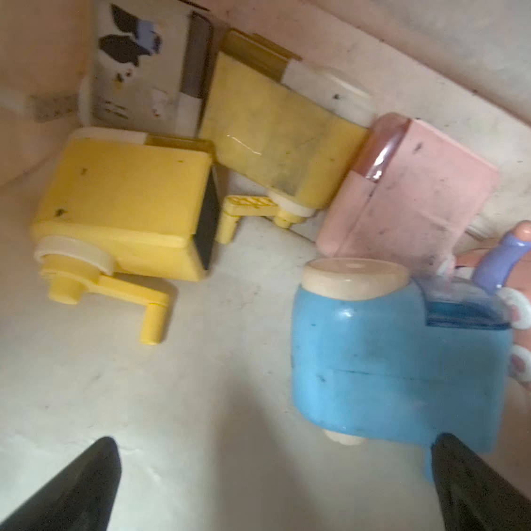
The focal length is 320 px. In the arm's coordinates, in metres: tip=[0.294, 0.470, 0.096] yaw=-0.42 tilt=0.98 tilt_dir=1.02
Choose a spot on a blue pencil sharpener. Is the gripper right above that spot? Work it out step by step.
Blue pencil sharpener: at (402, 344)
Spot straight below the gripper: (249, 460)
Error right in the picture: about 0.051 m
Error up in the picture: about 0.037 m
Picture right, in the arm's axes = (cos(yaw), sin(yaw)) = (cos(-0.42), sin(-0.42)) = (0.913, -0.408)
Picture up, in the arm's axes = (-sin(yaw), cos(yaw)) = (0.408, 0.913)
Move = error right * picture right + error up * picture up = 0.051 * (0.913, -0.408) + 0.037 * (0.408, 0.913) = (0.062, 0.013) m
Target = tip + move = (0.294, 0.470) + (0.062, 0.013) = (0.356, 0.483) m
Distance to move = sqrt(0.062^2 + 0.013^2) = 0.063 m
Lined up (within 0.02 m)? 0.063 >= 0.02, so no
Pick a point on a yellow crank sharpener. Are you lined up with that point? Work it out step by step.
Yellow crank sharpener: at (129, 204)
Spot straight below the gripper: (249, 460)
Error right in the picture: about -0.068 m
Error up in the picture: about 0.101 m
Picture right, in the arm's axes = (cos(yaw), sin(yaw)) = (cos(-0.42), sin(-0.42)) = (0.913, -0.408)
Picture up, in the arm's axes = (-sin(yaw), cos(yaw)) = (0.408, 0.913)
Move = error right * picture right + error up * picture up = -0.068 * (0.913, -0.408) + 0.101 * (0.408, 0.913) = (-0.021, 0.120) m
Target = tip + move = (0.294, 0.470) + (-0.021, 0.120) = (0.273, 0.590) m
Distance to move = sqrt((-0.021)^2 + 0.120^2) = 0.122 m
Lined up (within 0.02 m)? 0.122 >= 0.02, so no
